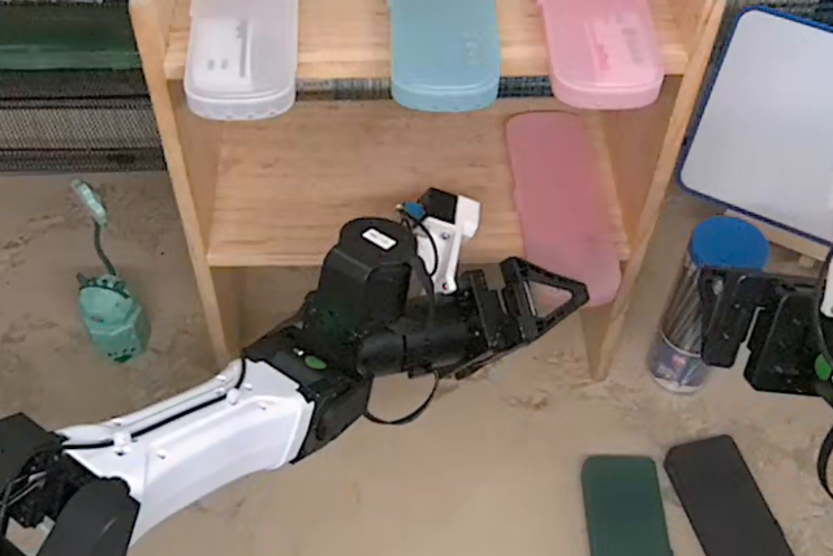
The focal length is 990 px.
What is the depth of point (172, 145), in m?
0.756
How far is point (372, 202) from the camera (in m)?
0.906
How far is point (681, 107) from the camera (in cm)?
73.0
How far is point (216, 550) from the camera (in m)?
0.929
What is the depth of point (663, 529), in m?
0.910
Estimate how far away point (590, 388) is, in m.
1.027
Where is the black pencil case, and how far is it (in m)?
(720, 498), 0.941 m
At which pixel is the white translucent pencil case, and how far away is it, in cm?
(241, 48), 67.6 cm
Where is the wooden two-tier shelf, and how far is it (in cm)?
(303, 65), 69.7 cm
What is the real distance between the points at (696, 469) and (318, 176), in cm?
46.4
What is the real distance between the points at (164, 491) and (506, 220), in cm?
45.7
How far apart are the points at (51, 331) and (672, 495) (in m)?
0.667
